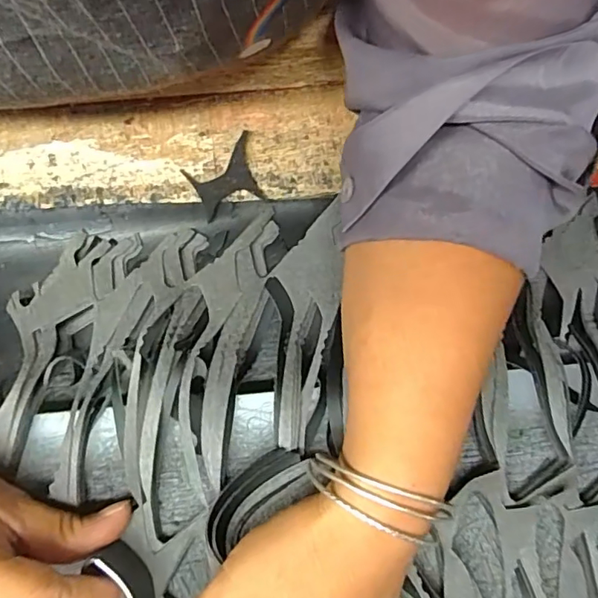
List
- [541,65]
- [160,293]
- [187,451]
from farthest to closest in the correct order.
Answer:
1. [160,293]
2. [187,451]
3. [541,65]

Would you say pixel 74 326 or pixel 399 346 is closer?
pixel 399 346

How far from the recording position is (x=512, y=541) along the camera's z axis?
265 mm

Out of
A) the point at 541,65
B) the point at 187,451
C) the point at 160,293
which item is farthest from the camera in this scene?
the point at 160,293

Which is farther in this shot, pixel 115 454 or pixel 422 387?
pixel 115 454

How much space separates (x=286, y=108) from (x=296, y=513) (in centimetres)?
24.9

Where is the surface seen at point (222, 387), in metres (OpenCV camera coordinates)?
(-0.041, 0.048, 0.282)

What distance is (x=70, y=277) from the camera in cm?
32.7

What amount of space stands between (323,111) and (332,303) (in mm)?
129

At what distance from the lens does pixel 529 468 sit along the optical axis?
0.28m

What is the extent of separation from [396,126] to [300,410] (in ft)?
0.49

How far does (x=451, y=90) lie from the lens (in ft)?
0.67

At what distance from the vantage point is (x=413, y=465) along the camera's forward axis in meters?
0.21

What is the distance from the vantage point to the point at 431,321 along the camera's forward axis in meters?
0.22

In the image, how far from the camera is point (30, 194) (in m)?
0.33

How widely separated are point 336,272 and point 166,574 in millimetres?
190

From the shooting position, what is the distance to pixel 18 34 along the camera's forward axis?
203 millimetres

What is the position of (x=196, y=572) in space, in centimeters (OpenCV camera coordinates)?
(-5.4, 14.3, 27.4)

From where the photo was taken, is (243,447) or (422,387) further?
(243,447)

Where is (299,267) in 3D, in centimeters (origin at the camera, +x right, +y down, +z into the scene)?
(0.0, -2.0, 33.1)

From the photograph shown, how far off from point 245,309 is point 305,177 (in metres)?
0.10

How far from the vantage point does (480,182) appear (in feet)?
0.72

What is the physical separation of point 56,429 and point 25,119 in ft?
0.66
